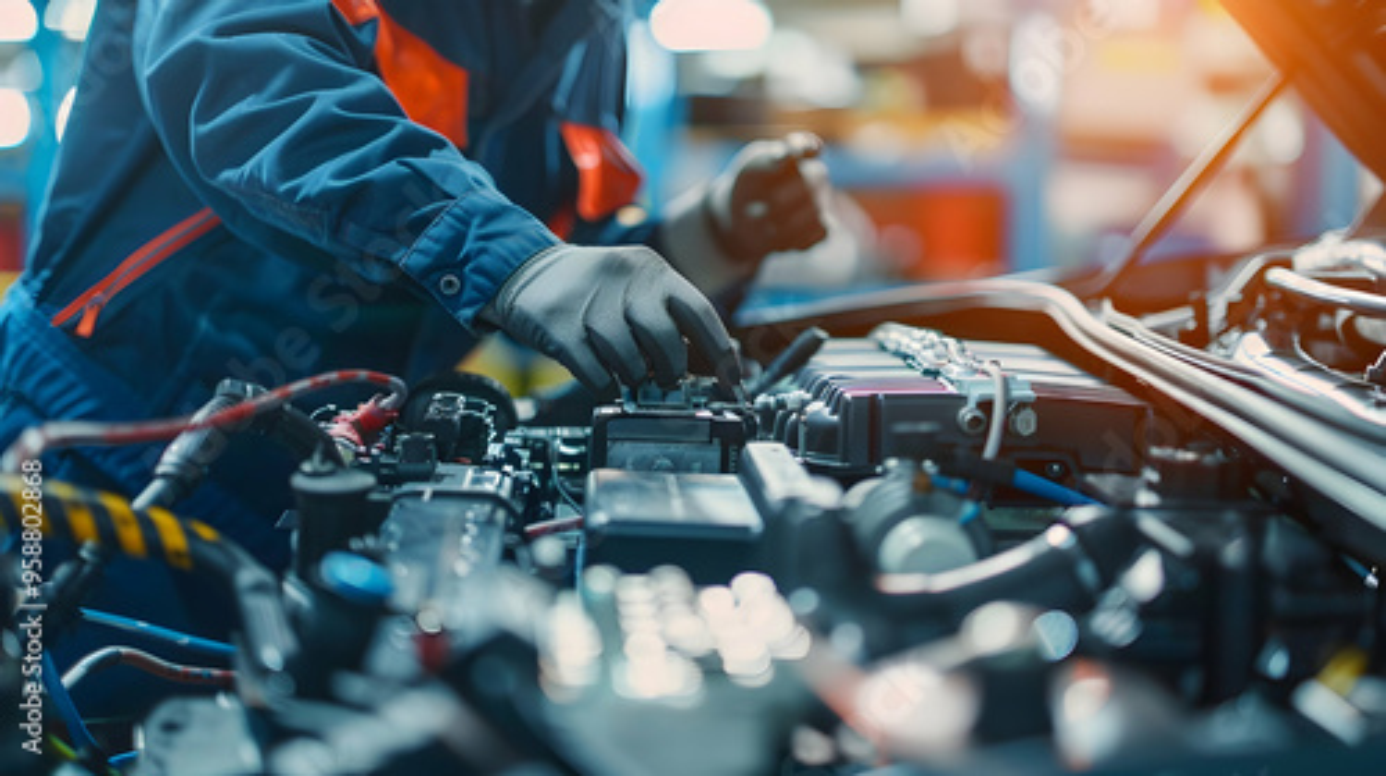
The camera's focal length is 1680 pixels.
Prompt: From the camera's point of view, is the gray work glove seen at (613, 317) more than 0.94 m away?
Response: Yes

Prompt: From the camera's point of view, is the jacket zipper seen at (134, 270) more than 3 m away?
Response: No

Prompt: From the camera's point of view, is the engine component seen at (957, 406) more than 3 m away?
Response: No

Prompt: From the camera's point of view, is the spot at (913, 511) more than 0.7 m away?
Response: Yes

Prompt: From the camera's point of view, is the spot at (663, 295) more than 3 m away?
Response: No

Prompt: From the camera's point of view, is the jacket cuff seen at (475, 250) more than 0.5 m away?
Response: Yes

